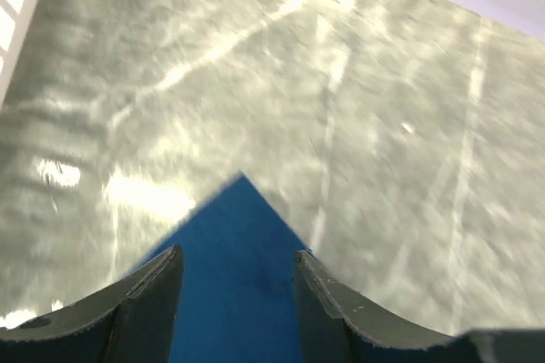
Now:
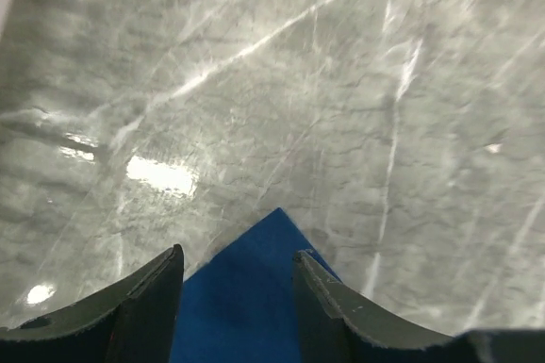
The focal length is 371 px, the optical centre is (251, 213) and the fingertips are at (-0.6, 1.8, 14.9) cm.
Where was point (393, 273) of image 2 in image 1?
[335, 225]
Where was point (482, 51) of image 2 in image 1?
[393, 53]
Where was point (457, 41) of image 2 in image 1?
[374, 46]
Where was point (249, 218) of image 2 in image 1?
[218, 182]
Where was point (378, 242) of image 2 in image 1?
[321, 201]
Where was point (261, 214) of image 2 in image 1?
[228, 179]
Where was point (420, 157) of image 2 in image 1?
[350, 133]
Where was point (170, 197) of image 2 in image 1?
[155, 167]
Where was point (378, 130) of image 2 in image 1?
[317, 113]
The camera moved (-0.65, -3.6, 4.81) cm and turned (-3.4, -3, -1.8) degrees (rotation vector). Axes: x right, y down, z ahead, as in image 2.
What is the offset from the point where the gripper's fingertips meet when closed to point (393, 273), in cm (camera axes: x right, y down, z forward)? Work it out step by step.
Match in image 1: (335, 225)
Lens distortion: small
Without the rotation = (335, 225) rotated by (3.4, 3, 1.8) degrees = (356, 206)
Shift in y = 206 - 273 = -67 px
Pixels from centre = 206 - 213 = -7 px
Depth = (focal length · move down - pixels from centre · move ahead) / shift = (371 · (-3.6) - (-7) · 4.81) / (-67) = (-1335.6 - (-33.67)) / (-67) = -1301.93 / (-67) = 19.4 cm
Right of the camera = (x - centre x) · depth / focal length = (393 - 251) · 19.4 / 371 = 7.4 cm
Down from the camera = (y - centre y) · depth / focal length = (273 - 213) · 19.4 / 371 = 3.1 cm
From the fingertips = (right, down, depth) - fingertips = (7.4, 3.1, 19.4) - (-0.6, 1.8, 14.9) = (8.0, 1.3, 4.5) cm
Would closing now pinch that exact spot? no
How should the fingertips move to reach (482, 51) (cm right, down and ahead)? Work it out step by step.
Match in image 1: (393, 53)
Lens distortion: small
Without the rotation = (393, 53) rotated by (3.4, 3, 1.8) degrees = (426, 27)
Shift in x = 426 - 482 = -56 px
Pixels from centre = 426 - 251 = 175 px
Depth = (focal length · move right - pixels from centre · move ahead) / shift = (371 · (-0.65) - 175 · 4.81) / (-56) = (-241.15 - 841.75) / (-56) = -1082.9 / (-56) = 19.3 cm
Right of the camera ≈ 12.2 cm
Down from the camera ≈ -8.6 cm
From the fingertips = (right, down, depth) - fingertips = (12.2, -8.6, 19.3) - (-0.6, 1.8, 14.9) = (12.8, -10.4, 4.4) cm
Would closing now pinch that exact spot? no
